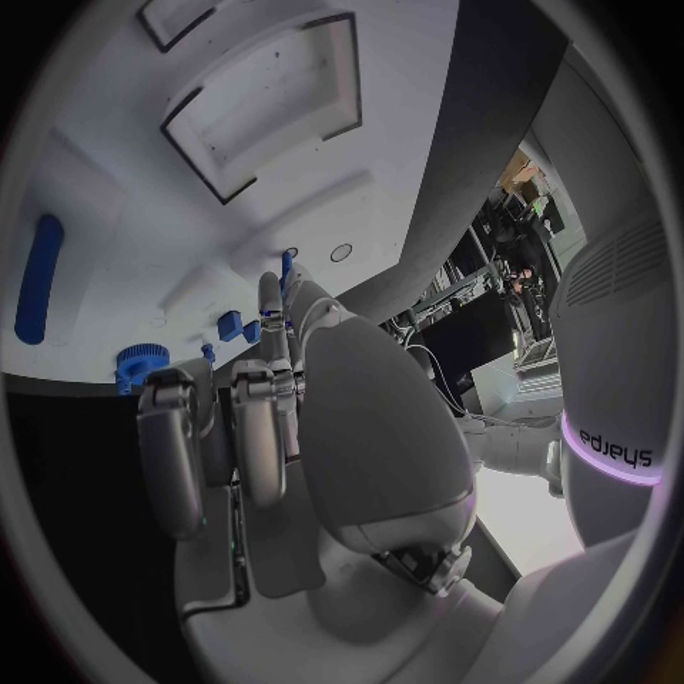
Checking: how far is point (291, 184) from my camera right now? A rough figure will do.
10 cm
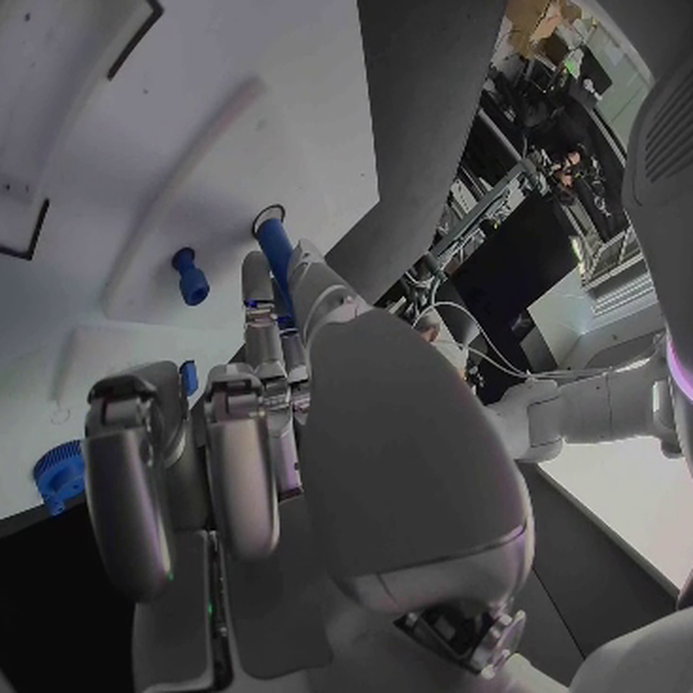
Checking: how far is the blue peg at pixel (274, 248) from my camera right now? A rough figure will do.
13 cm
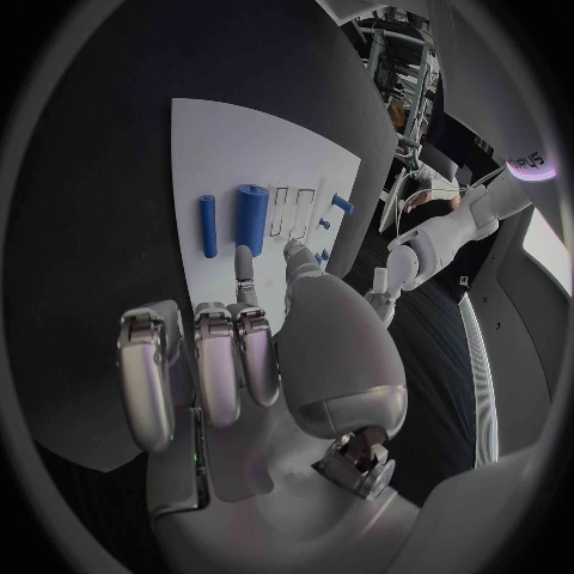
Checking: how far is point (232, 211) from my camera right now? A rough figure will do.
16 cm
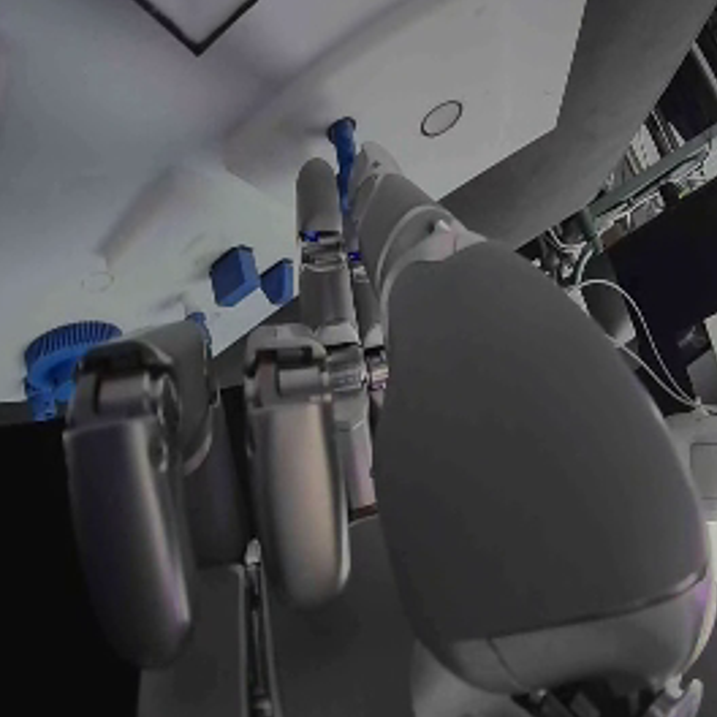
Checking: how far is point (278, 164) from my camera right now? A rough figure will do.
14 cm
